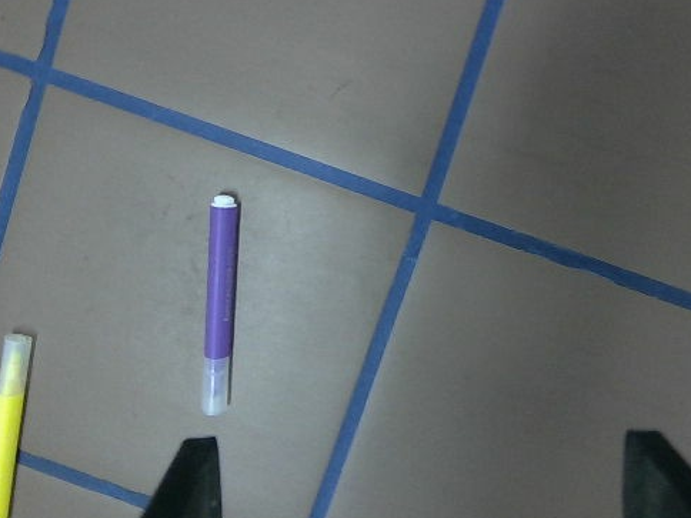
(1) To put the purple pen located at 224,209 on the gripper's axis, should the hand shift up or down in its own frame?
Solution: Up
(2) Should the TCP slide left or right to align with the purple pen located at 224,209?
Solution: Left
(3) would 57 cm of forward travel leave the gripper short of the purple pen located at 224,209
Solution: No
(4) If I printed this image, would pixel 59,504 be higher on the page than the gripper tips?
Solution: No
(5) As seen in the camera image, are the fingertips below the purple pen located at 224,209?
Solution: Yes
